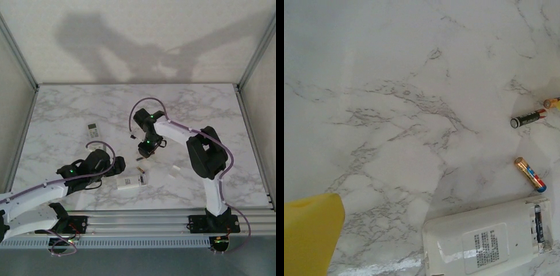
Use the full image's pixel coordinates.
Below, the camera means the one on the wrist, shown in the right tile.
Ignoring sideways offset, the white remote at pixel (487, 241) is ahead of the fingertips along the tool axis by 0.047 metres.
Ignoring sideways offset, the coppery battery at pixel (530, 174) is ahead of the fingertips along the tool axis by 0.103 metres.
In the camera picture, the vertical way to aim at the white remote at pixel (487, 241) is down.
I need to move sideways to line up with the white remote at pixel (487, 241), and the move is 0.024 metres to the right.
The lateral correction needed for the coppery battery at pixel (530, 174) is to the right.
